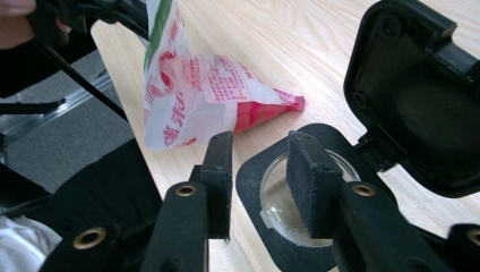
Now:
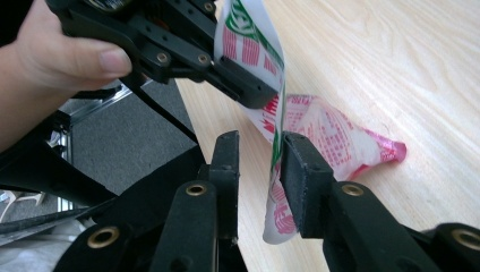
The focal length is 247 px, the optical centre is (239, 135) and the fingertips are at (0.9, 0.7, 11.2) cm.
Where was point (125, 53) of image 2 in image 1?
out of view
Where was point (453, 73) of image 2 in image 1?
[340, 37]
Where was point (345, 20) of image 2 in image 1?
[258, 3]
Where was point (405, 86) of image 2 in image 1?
[305, 50]
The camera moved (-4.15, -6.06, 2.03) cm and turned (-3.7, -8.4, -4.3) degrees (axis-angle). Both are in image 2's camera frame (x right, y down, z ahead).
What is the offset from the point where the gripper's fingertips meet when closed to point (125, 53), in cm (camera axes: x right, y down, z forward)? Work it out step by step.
Same point in image 1: out of view, so can't triangulate
Depth ~ 13.8 cm
Right of the camera = (x - centre x) * depth / focal length = (125 - 239) * 13.8 / 247 = -6.4 cm
Down from the camera = (y - centre y) * depth / focal length = (53 - 135) * 13.8 / 247 = -4.6 cm
Offset = (right, down, depth) - fingertips = (-6.4, -4.6, 13.8) - (0.9, 0.7, 11.2) = (-7.3, -5.3, 2.6) cm
Between the fingers? no
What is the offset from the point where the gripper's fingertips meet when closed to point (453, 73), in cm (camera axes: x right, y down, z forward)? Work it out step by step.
Same point in image 1: (340, 37)
Lens distortion: small
Without the rotation = (340, 37) rotated by (3.7, 8.4, 4.3) degrees = (398, 20)
Shift in x = 398 - 453 = -55 px
Pixels from centre = 398 - 239 = 159 px
Depth = (focal length * move right - pixels from centre * move ahead) / shift = (247 * (-4.15) - 159 * 2.03) / (-55) = (-1025.05 - 322.77) / (-55) = -1347.82 / (-55) = 24.5 cm
Right of the camera ~ 21.5 cm
Down from the camera ~ -6.3 cm
Offset = (right, down, depth) - fingertips = (21.5, -6.3, 24.5) - (0.9, 0.7, 11.2) = (20.6, -7.0, 13.3) cm
Between the fingers? no
